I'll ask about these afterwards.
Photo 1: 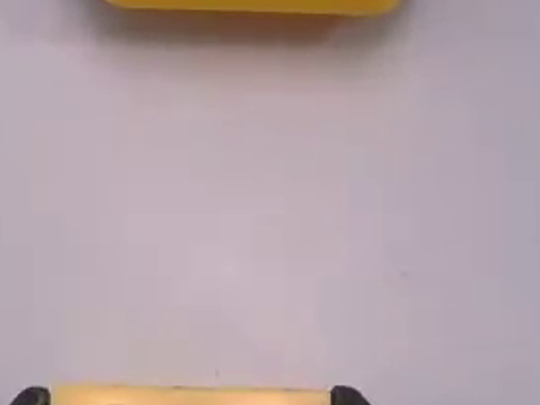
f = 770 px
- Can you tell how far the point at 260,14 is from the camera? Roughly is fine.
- 13 cm.
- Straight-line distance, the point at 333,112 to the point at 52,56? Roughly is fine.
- 5 cm.
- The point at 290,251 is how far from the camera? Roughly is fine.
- 11 cm.
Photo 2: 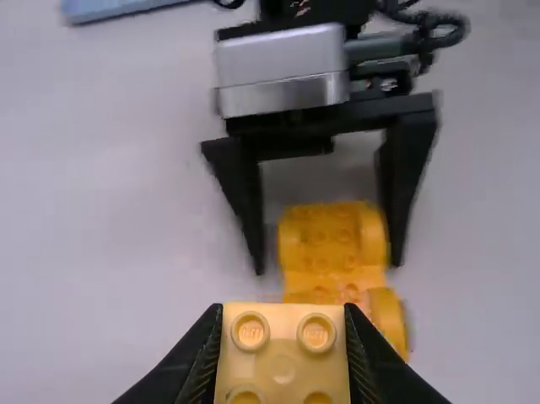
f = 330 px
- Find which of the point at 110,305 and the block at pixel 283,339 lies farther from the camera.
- The point at 110,305.
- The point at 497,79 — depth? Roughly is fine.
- 27 cm.
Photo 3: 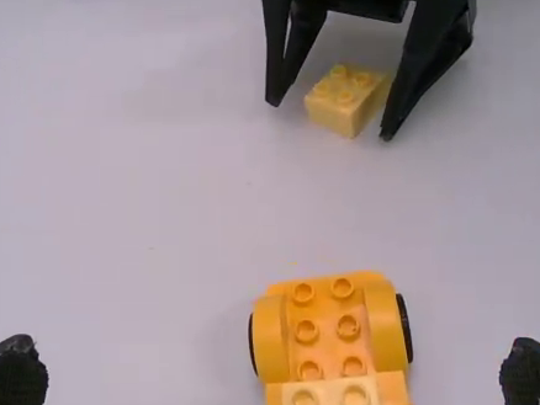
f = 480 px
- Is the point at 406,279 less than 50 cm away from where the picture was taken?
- Yes.
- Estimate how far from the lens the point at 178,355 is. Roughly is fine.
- 22 cm.
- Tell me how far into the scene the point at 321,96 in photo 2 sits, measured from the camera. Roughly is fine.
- 11 cm.
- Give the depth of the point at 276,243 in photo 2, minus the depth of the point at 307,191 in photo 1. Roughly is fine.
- 9 cm.
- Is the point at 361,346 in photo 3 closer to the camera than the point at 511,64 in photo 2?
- Yes.
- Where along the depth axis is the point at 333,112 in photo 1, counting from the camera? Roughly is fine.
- 13 cm.
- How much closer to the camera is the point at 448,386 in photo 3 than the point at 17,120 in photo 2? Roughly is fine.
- 13 cm.
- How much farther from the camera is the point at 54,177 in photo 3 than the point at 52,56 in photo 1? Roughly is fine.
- 18 cm.
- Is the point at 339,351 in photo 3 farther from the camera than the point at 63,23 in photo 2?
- No.
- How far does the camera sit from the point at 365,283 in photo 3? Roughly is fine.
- 19 cm.
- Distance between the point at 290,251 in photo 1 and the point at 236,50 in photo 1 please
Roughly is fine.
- 4 cm.
